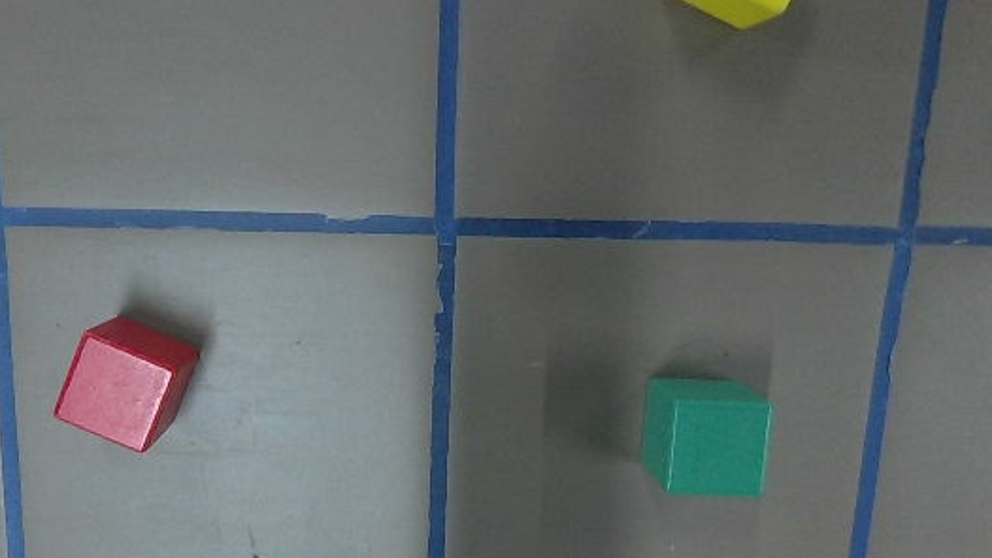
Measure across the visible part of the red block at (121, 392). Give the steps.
True span ≈ 6.1 cm
Edges: (104, 436), (148, 329)
Apparent span = √((148 - 104)² + (436 - 329)²) = 116 px
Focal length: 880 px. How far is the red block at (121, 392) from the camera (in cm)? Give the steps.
Distance = focal length × true span / apparent span = 880 × 6.1 / 116 = 46.3 cm
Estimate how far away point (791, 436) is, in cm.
49.6
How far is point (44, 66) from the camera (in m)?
0.45
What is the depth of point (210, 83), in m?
0.45
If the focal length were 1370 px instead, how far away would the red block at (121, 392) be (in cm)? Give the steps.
Distance = focal length × true span / apparent span = 1370 × 6.1 / 116 = 72.0 cm
